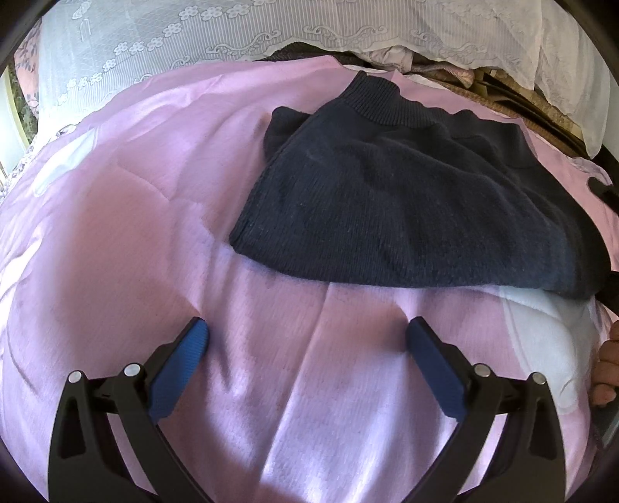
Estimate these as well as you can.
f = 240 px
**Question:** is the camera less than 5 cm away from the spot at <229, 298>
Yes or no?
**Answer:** no

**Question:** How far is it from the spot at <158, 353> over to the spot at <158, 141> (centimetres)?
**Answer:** about 20.7 cm

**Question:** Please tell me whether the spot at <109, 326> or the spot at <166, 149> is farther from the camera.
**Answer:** the spot at <166, 149>

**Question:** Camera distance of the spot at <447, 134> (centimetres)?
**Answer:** about 16.8 cm

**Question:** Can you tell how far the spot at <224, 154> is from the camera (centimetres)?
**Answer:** about 17.2 cm

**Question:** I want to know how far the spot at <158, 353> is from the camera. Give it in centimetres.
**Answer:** about 7.1 cm

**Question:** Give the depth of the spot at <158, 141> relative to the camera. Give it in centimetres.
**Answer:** about 18.3 cm

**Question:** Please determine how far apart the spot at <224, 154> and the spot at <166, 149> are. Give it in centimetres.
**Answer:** about 6.5 cm

